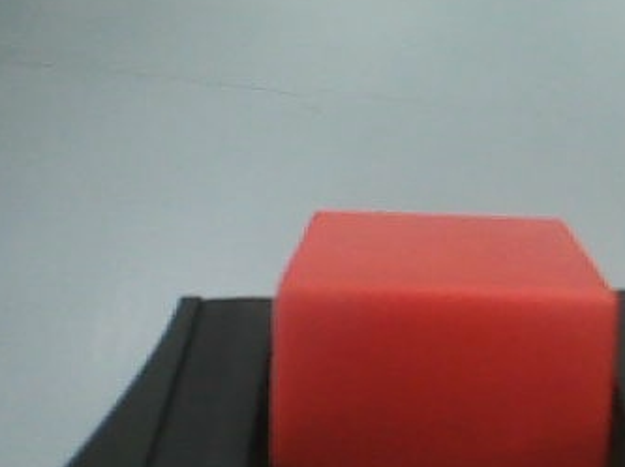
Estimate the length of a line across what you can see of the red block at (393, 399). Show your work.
Actual span: about 3.6 cm
Endpoints: (271, 399), (610, 399)
Span in the image = 610 - 271 = 339 px
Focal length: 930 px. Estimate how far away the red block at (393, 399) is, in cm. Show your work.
Distance = focal length * actual span / span in the image = 930 * 3.6 / 339 = 9.9 cm
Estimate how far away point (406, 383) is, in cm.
9.7
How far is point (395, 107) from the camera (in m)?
1.41
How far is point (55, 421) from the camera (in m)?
1.13
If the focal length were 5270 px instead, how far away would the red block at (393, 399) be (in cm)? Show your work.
Distance = focal length * actual span / span in the image = 5270 * 3.6 / 339 = 56.0 cm
